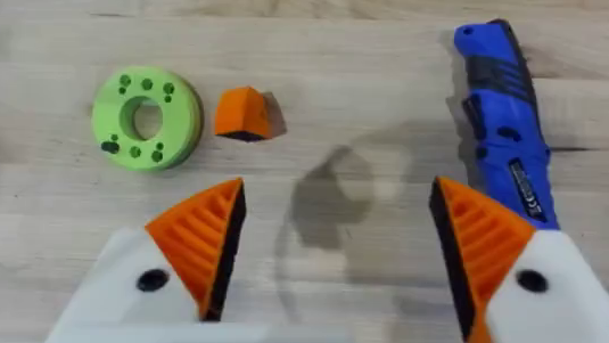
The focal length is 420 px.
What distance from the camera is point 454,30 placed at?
1.128 feet

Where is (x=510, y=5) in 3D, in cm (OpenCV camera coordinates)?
(17.3, -14.0, 33.7)

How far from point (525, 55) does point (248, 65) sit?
0.235m

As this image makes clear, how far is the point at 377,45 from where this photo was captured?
1.156 ft

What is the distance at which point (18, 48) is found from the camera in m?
0.396

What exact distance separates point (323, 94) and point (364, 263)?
151mm

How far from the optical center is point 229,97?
30.5 cm

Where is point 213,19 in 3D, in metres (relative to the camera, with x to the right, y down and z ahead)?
(-0.079, -0.133, 0.371)

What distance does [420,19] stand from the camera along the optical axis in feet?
1.139

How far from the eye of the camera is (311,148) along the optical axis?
36.1 cm

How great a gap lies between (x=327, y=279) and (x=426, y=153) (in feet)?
0.453

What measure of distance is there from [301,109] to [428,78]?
11.2 cm

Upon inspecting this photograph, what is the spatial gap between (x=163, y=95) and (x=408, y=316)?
27.9cm

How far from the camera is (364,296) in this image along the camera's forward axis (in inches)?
14.04

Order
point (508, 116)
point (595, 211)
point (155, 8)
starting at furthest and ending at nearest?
1. point (155, 8)
2. point (595, 211)
3. point (508, 116)

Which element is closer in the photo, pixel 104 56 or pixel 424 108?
pixel 424 108

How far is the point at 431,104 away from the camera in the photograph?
34.7cm

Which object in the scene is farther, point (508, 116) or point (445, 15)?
point (445, 15)

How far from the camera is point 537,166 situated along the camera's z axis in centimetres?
29.8

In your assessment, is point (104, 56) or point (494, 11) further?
point (104, 56)

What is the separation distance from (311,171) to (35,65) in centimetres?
26.9

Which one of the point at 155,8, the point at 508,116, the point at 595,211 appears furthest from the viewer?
the point at 155,8

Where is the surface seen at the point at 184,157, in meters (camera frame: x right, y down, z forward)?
(-0.104, -0.012, 0.371)
